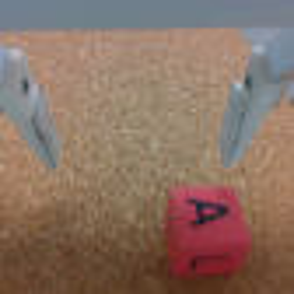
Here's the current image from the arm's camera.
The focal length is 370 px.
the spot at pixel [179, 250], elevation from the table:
1 inch
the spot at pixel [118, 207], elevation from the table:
0 inches
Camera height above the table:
7 inches
